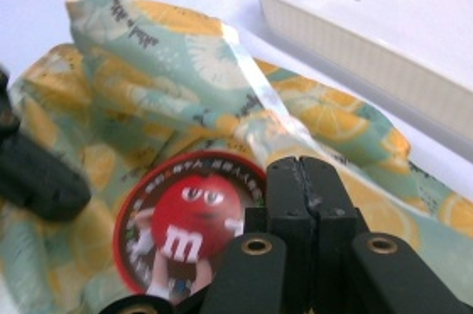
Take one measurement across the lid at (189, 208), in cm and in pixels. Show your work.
True size: about 5.9 cm
Endpoints: (134, 288), (227, 154)
Size in pixels = sqrt((227 - 134)^2 + (288 - 154)^2) = 163 px
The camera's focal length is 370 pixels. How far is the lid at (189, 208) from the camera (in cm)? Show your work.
Depth = focal length * true size / size in pixels = 370 * 5.9 / 163 = 13.4 cm
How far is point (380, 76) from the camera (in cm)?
23.9
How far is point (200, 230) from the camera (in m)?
0.128
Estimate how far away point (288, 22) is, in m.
0.272
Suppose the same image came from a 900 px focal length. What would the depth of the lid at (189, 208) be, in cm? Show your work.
Depth = focal length * true size / size in pixels = 900 * 5.9 / 163 = 32.6 cm
